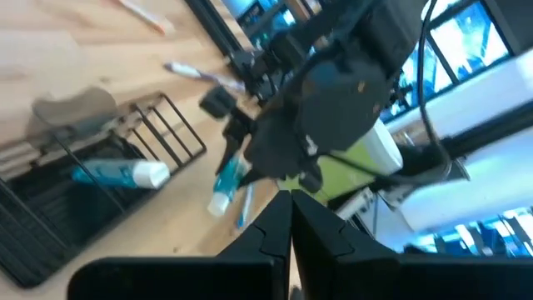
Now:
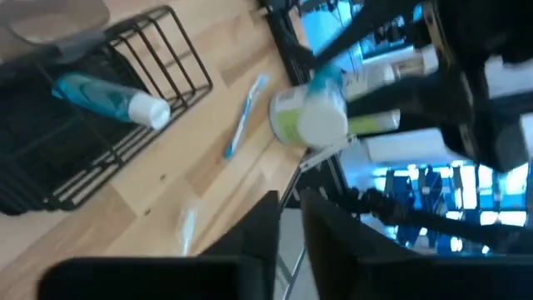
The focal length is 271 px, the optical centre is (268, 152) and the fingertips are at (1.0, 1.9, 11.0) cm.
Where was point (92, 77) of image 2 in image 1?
[105, 159]
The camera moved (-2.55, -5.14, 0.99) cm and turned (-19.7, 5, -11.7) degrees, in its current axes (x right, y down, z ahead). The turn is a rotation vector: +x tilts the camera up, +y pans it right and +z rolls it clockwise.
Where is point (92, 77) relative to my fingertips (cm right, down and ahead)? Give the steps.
Match in image 1: (105, 159)
Lens distortion: small
Without the rotation = (105, 159) rotated by (19.7, -5, 11.7) degrees = (69, 19)
Parallax in y = 19 - 77 = -58 px
Pixels from centre = 19 - 152 = -133 px
Depth = (focal length · move down - pixels from centre · move ahead) / parallax = (271 · (-5.14) - (-133) · 0.99) / (-58) = (-1392.94 - (-131.67)) / (-58) = -1261.27 / (-58) = 21.7 cm
Right of the camera = (x - centre x) · depth / focal length = (92 - 268) · 21.7 / 271 = -14.1 cm
Down from the camera = (y - centre y) · depth / focal length = (77 - 152) · 21.7 / 271 = -6.0 cm
Offset = (right, down, depth) - fingertips = (-14.1, -6.0, 21.7) - (1.0, 1.9, 11.0) = (-15.1, -7.9, 10.7) cm
Between the fingers? no
